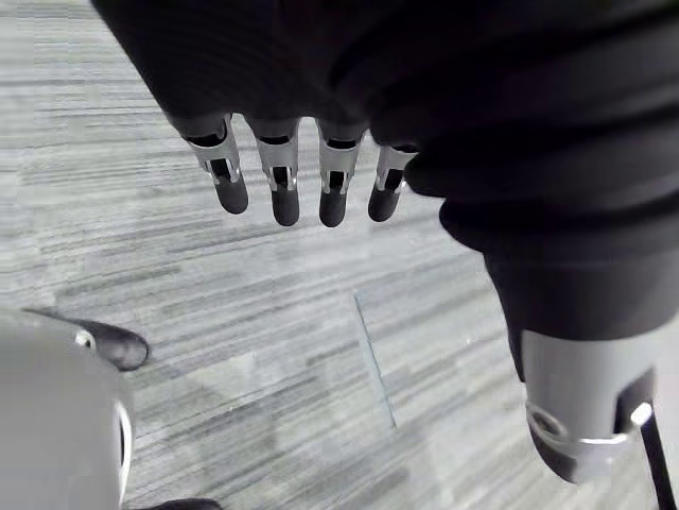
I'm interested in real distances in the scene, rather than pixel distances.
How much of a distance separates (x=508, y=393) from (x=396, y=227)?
0.507m

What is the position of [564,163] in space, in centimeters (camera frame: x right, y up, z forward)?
(3.0, 1.4, 4.4)

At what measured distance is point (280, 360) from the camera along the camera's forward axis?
58.2 centimetres

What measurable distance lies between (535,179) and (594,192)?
27mm

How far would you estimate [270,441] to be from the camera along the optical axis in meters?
0.553

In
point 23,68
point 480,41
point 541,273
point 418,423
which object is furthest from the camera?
point 418,423

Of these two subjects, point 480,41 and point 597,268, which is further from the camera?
point 597,268

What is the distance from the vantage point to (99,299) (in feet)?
1.605

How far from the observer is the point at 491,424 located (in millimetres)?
767

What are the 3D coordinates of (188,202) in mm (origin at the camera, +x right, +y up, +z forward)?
(-281, 110, 563)

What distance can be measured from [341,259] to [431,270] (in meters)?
0.235

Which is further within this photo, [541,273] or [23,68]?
[23,68]

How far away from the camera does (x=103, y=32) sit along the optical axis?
1.796 feet

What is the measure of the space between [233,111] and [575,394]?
0.412 ft

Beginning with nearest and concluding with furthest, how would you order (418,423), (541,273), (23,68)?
(541,273) → (23,68) → (418,423)

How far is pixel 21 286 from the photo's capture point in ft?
1.489

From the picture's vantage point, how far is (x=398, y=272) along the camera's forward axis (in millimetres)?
722

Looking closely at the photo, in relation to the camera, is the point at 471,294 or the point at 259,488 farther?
the point at 471,294

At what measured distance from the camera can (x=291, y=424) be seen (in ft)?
1.878

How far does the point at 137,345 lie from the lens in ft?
1.586

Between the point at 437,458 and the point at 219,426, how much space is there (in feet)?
1.498

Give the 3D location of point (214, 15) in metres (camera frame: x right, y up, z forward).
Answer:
(-0.021, 0.039, 0.050)

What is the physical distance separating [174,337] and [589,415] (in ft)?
1.826
